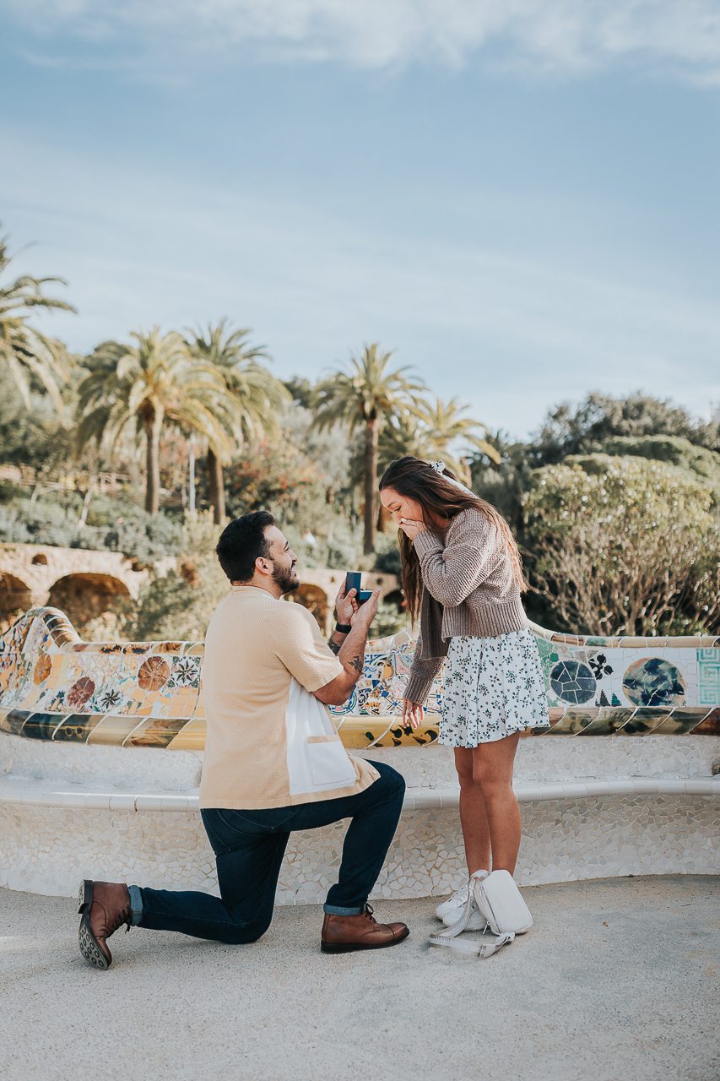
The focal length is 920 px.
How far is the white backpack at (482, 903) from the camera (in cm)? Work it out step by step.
Edges: (511, 876), (456, 953)
True span ≈ 31.3 cm
Span in pixels = √((511 - 456)² + (953 - 876)²) = 95 px
Distance = focal length · true span / span in pixels = 920 · 31.3 / 95 = 303.1 cm
